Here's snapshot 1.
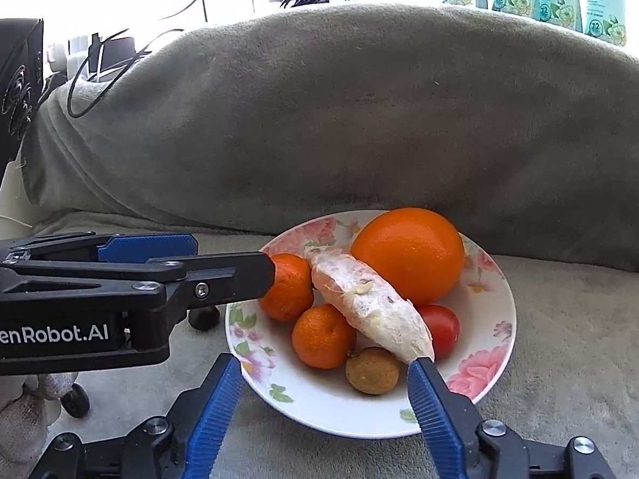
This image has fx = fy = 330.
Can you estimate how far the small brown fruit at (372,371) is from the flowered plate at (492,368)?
Somewhere around 6.3cm.
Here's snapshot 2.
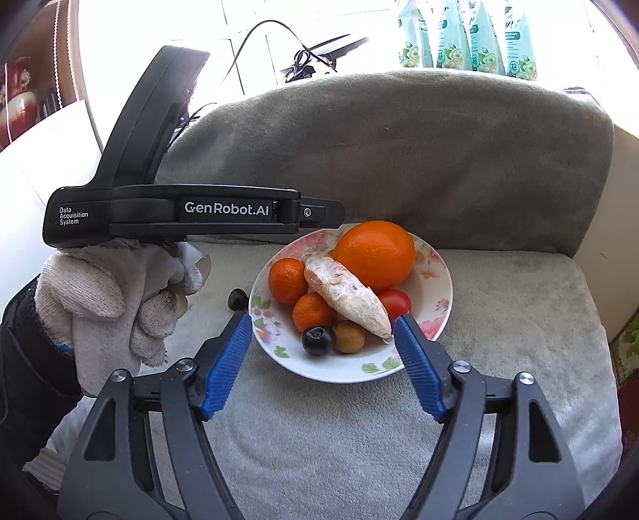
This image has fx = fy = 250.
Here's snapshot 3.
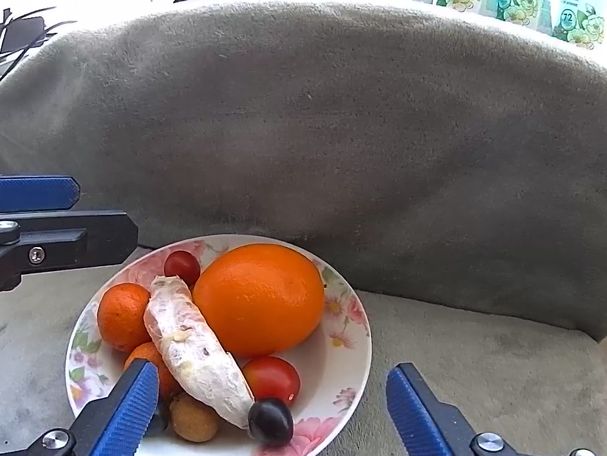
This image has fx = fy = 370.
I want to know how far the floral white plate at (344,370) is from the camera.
Roughly 18.8cm.
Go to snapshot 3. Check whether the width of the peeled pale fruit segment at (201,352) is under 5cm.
Yes
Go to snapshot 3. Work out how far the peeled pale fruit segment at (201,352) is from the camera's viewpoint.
Roughly 16.9cm from the viewpoint.
